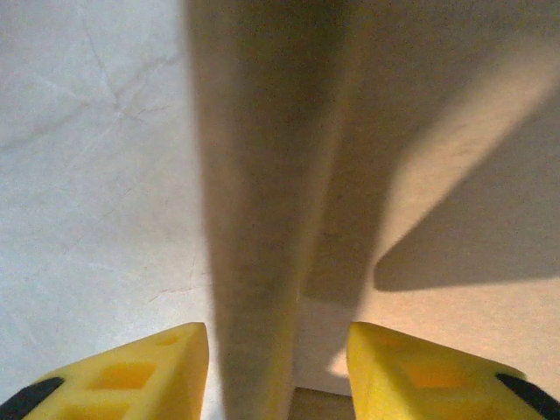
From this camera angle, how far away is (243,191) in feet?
0.41

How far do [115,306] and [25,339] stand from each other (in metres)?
0.03

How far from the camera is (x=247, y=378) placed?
0.14 m

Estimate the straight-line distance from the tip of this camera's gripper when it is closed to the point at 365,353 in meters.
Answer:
0.03

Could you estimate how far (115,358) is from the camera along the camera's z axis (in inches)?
2.80

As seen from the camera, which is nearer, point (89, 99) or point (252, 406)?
point (89, 99)

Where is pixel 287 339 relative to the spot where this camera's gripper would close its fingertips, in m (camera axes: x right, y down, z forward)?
(0.004, 0.015, 0.042)

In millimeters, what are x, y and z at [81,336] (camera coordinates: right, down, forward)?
(-69, 45, 121)

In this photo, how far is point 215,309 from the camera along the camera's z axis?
5.18 inches

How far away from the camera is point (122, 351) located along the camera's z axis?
0.07m

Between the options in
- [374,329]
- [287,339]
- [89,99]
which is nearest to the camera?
[374,329]

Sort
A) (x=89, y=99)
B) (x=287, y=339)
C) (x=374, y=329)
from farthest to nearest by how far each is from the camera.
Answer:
1. (x=287, y=339)
2. (x=89, y=99)
3. (x=374, y=329)

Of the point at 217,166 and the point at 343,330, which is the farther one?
the point at 343,330

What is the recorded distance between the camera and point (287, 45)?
0.11 meters

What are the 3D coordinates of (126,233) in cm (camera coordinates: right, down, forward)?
(-5.1, 0.8, 11.8)

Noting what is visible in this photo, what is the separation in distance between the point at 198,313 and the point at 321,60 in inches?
3.99

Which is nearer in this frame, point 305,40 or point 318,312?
point 305,40

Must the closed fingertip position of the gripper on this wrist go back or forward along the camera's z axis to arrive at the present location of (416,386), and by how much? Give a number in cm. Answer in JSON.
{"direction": "back", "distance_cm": 3.1}

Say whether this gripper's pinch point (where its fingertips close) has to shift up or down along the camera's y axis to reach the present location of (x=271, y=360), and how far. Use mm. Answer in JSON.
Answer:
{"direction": "down", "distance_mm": 23}

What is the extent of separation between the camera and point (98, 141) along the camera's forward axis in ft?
0.36

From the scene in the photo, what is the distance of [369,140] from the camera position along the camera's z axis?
0.12 metres

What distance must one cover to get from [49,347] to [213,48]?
0.12 metres

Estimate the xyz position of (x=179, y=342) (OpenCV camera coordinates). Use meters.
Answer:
(-0.022, 0.030, 0.078)

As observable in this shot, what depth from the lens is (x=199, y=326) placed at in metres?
0.09

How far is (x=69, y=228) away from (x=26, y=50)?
55 millimetres

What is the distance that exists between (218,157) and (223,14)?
0.153 ft

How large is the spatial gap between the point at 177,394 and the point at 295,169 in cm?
8.0
